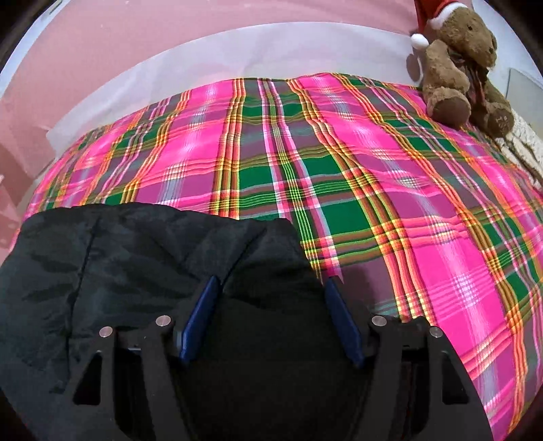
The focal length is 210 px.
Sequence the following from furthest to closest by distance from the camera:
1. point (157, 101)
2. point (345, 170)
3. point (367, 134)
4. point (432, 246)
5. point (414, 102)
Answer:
point (157, 101), point (414, 102), point (367, 134), point (345, 170), point (432, 246)

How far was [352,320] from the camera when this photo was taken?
0.074 m

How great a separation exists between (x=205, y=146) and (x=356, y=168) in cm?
20.8

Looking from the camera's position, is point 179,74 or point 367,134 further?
point 179,74

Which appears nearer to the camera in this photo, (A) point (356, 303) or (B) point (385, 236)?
(A) point (356, 303)

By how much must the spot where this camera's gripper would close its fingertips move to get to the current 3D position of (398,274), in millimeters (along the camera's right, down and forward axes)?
(96, -2, 4)

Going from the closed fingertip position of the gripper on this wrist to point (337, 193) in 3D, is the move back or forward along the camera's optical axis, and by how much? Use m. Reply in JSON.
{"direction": "forward", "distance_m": 0.064}

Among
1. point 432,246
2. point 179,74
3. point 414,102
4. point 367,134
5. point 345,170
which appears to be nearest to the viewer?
point 432,246

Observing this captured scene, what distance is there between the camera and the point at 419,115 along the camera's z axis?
0.312m

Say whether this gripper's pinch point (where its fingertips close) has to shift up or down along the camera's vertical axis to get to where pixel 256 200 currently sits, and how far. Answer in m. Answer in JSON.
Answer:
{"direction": "up", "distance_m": 0.064}

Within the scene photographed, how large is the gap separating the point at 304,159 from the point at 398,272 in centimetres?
16.3

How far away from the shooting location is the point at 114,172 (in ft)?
0.960

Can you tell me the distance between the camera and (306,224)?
17.7 cm

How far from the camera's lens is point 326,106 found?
0.335 meters

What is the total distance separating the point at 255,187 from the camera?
0.709ft

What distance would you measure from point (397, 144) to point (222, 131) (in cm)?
27.0

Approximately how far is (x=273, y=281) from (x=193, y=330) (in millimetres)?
58

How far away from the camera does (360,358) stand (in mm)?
58

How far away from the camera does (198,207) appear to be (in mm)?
206

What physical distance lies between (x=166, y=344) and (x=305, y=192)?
17.6 cm

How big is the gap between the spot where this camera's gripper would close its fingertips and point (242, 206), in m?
0.096

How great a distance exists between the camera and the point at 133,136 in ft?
1.152

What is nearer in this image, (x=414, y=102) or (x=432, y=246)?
(x=432, y=246)

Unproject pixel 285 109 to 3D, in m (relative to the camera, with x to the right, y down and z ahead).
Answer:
(0.029, -0.218, 0.338)

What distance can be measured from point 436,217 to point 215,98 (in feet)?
1.542

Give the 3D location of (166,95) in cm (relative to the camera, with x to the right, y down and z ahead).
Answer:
(-30.2, -39.0, 47.0)

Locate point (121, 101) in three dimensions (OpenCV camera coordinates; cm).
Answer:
(-46.7, -40.2, 44.4)
